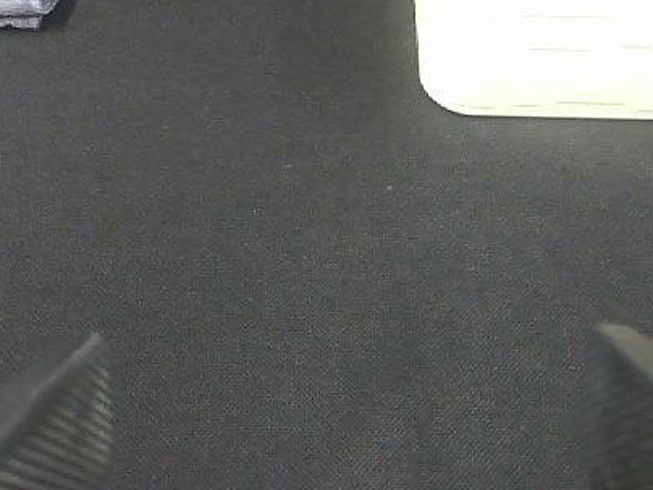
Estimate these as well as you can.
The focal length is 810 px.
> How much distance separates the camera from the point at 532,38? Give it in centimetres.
approx. 41.2 cm
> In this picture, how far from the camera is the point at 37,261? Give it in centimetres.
approx. 41.8 cm
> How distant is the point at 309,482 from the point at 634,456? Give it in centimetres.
approx. 26.9 cm
